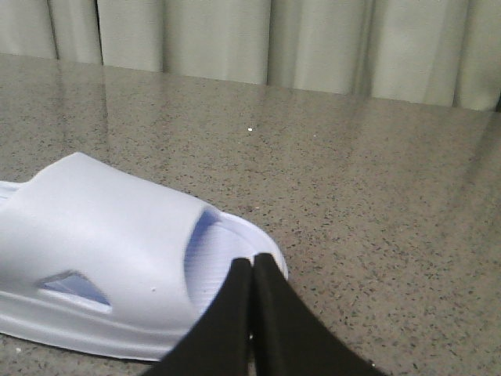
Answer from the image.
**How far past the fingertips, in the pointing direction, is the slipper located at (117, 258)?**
3.8 cm

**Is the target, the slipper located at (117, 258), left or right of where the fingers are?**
Left

